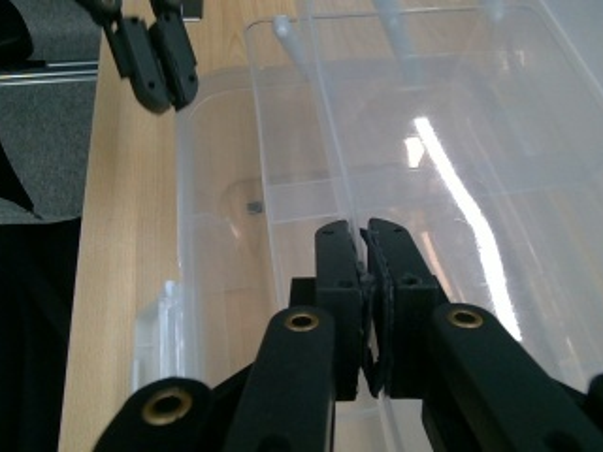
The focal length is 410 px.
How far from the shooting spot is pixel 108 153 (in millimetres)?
346

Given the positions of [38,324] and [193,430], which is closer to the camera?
[193,430]

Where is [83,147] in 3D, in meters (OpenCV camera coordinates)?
(-0.598, -0.216, 1.161)

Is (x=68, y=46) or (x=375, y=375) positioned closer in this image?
(x=375, y=375)

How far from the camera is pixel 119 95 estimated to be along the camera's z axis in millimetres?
378

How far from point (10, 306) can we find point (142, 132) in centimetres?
16.3

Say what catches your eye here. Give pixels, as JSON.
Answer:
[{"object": "tray", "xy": [494, 142]}]

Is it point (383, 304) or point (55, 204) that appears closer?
point (383, 304)

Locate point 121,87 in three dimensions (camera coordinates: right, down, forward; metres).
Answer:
(-0.164, -0.127, 0.383)

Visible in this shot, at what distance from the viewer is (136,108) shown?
0.37 meters

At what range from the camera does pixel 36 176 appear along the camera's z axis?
3.671 feet

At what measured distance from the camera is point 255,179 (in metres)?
0.33

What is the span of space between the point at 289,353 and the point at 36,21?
5.910ft

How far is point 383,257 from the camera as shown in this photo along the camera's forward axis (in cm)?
9.1

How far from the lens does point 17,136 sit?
3.875 feet

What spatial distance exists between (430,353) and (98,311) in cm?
26.5

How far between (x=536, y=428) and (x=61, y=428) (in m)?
0.28

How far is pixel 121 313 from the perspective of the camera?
28.0 centimetres
